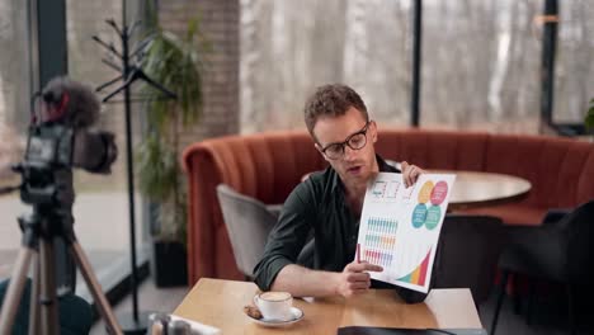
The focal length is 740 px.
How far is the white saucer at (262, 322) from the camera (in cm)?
182.0
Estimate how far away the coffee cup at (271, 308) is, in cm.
183.9
